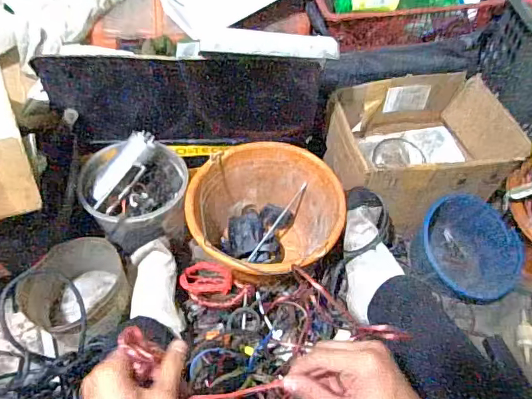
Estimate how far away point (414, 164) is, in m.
0.816
